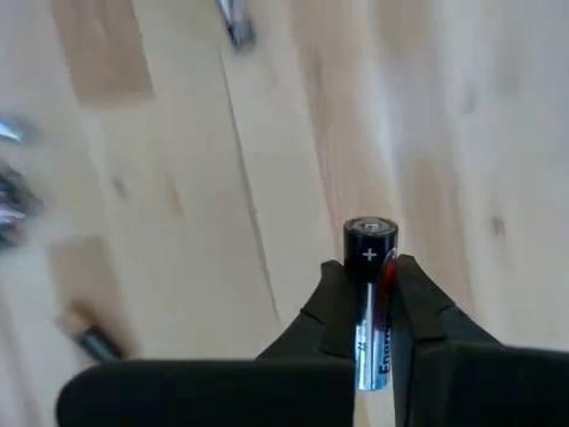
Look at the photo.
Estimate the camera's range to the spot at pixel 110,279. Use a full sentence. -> In camera coordinates, the spot at pixel 110,279 has a depth of 24.9 centimeters.
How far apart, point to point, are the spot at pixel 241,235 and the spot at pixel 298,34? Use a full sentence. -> The spot at pixel 298,34 lies at a distance from the spot at pixel 241,235 of about 12.3 centimeters.
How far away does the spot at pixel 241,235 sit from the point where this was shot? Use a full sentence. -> From the viewpoint of this photo, the spot at pixel 241,235 is 24.0 centimeters away.
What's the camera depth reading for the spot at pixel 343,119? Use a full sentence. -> From the viewpoint of this photo, the spot at pixel 343,119 is 22.8 centimeters away.
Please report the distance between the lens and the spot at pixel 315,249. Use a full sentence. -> The camera is separated from the spot at pixel 315,249 by 23.9 centimeters.
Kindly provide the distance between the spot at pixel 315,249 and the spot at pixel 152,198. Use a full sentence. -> The real-world distance between the spot at pixel 315,249 and the spot at pixel 152,198 is approximately 10.5 centimeters.
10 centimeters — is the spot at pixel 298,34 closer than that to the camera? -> No
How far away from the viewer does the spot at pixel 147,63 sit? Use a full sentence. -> From where the picture was taken, the spot at pixel 147,63 is about 23.1 centimeters away.
